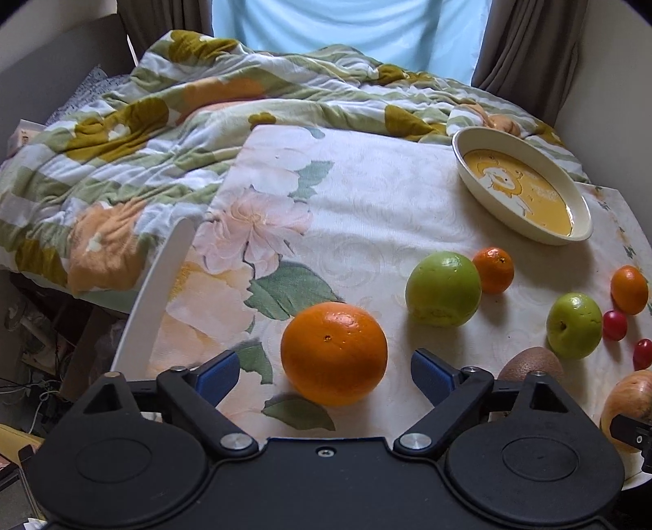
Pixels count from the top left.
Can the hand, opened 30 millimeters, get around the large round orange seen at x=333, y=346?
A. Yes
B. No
B
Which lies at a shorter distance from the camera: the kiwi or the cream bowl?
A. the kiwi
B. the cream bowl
A
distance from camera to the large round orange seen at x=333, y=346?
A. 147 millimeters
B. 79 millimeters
A
